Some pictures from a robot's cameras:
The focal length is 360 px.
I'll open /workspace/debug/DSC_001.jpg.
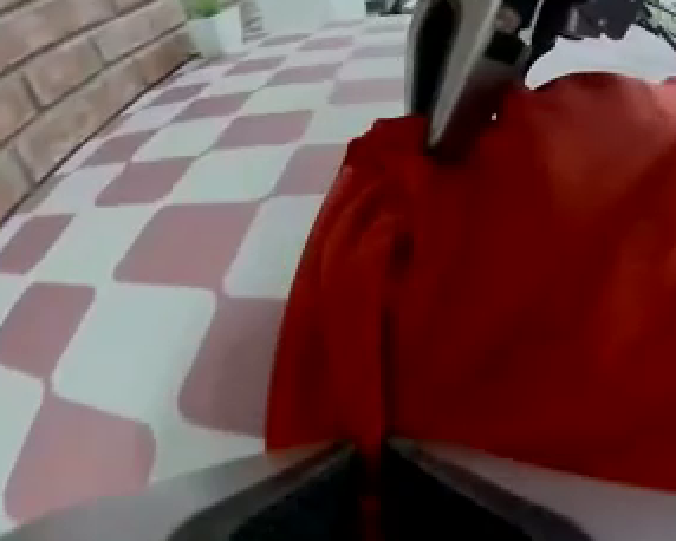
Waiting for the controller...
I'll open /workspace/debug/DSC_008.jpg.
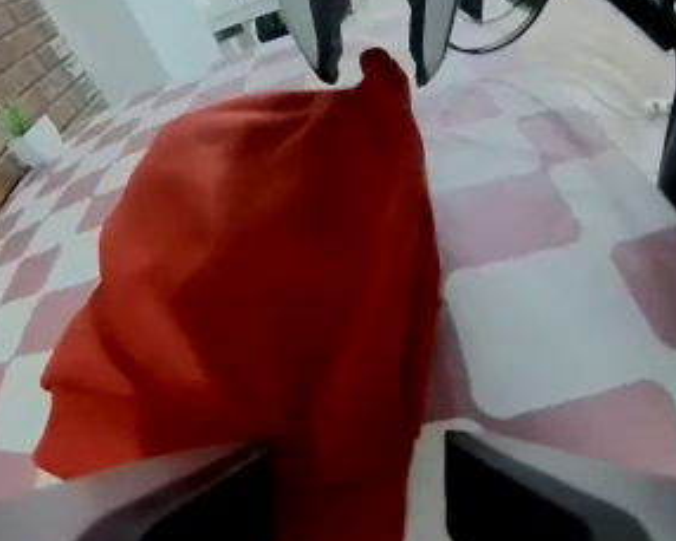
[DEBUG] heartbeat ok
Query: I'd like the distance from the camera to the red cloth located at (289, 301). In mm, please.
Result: 149
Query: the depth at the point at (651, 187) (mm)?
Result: 177
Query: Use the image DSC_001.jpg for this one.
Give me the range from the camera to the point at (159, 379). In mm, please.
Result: 152
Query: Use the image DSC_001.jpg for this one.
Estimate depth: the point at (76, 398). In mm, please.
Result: 151
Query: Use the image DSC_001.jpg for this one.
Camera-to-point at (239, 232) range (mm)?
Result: 210
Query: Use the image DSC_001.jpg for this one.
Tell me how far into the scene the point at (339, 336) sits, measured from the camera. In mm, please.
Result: 135
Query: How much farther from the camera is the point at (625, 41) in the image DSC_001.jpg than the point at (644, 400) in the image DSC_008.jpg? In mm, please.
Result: 258
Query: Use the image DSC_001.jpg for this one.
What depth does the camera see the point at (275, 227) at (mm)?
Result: 207
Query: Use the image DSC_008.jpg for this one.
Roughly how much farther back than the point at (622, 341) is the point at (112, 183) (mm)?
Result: 243
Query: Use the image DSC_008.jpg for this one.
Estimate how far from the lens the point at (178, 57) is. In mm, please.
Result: 824
